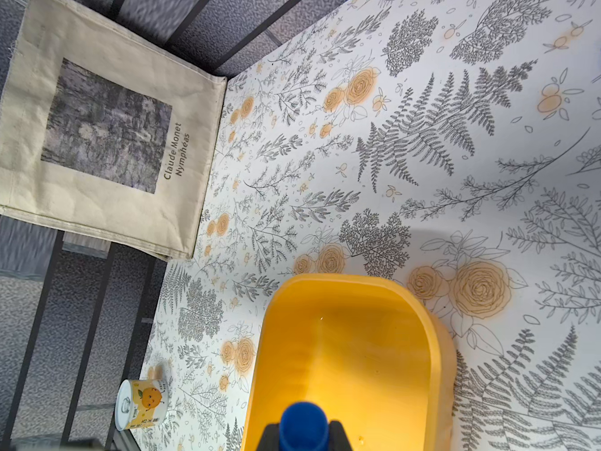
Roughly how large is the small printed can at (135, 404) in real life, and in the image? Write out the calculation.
True span ≈ 8.8 cm
Endpoints: (115, 405), (167, 403)
Span in pixels = √((167 - 115)² + (405 - 403)²) = 52 px
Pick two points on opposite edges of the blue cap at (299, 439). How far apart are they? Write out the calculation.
True span ≈ 1.3 cm
Endpoints: (279, 439), (328, 439)
Span in pixels = 328 - 279 = 49 px
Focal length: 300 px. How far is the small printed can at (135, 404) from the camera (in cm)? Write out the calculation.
Depth = focal length · true span / span in pixels = 300 · 8.8 / 52 = 50.8 cm
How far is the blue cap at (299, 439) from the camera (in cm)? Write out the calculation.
Depth = focal length · true span / span in pixels = 300 · 1.3 / 49 = 8.0 cm
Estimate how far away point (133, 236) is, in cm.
54.4
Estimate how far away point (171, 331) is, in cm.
57.2
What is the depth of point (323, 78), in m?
0.397
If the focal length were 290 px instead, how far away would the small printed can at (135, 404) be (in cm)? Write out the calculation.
Depth = focal length · true span / span in pixels = 290 · 8.8 / 52 = 49.1 cm
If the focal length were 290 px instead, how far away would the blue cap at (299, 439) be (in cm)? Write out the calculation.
Depth = focal length · true span / span in pixels = 290 · 1.3 / 49 = 7.7 cm
